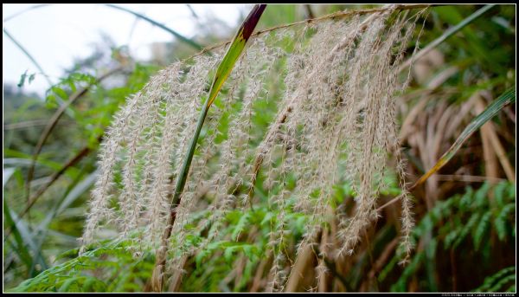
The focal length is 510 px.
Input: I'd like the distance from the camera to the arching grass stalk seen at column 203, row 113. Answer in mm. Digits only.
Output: 492
